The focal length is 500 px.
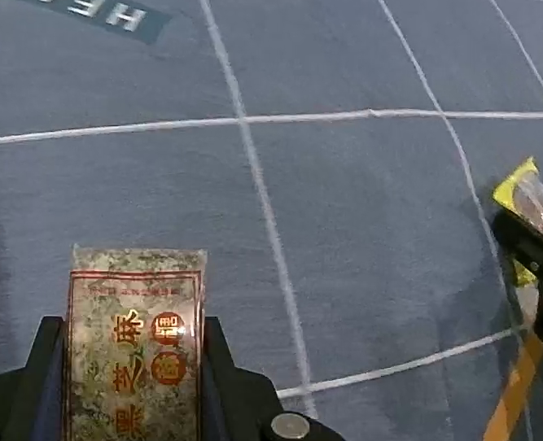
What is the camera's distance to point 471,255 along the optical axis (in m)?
0.252

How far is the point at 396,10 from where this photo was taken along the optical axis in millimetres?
312

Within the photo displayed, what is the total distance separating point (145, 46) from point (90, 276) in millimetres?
174

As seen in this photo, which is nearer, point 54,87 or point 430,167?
point 54,87

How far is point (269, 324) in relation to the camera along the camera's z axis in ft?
0.681

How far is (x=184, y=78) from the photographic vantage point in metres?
0.243

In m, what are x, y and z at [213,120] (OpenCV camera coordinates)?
(-0.027, -0.048, 0.237)

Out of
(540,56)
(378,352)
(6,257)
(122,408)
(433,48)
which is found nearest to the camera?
(122,408)

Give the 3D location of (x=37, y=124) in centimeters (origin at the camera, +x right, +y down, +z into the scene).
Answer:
(-10.7, -4.5, 21.1)

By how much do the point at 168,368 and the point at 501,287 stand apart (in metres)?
0.210

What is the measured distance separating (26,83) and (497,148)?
27.3cm

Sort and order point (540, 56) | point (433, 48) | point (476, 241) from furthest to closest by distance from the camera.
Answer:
point (540, 56) → point (433, 48) → point (476, 241)

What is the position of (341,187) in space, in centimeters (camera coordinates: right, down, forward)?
(3.5, -1.6, 24.4)

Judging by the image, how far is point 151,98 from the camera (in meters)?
0.232

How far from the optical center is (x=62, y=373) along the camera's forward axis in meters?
0.097

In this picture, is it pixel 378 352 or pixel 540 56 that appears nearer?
pixel 378 352

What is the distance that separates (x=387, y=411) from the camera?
0.684 feet

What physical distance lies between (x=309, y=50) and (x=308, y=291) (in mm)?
137

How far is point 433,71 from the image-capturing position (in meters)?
0.298

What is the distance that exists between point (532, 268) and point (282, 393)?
14.0 cm

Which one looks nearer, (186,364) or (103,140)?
(186,364)

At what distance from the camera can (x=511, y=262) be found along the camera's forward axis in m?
0.260
